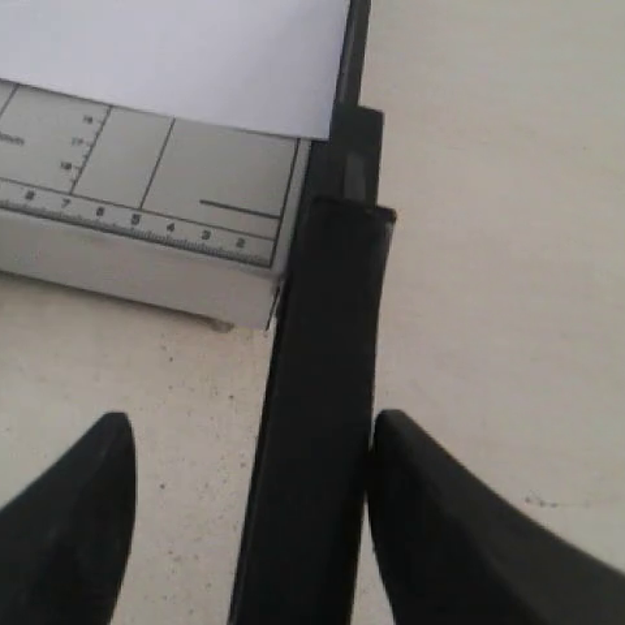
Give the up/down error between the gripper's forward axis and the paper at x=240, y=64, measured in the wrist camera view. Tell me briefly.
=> 6.6 centimetres up relative to the gripper axis.
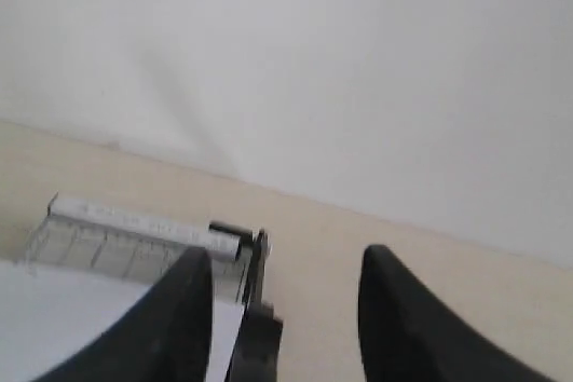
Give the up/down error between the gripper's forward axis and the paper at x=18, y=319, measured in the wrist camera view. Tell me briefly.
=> 17.3 centimetres down relative to the gripper axis.
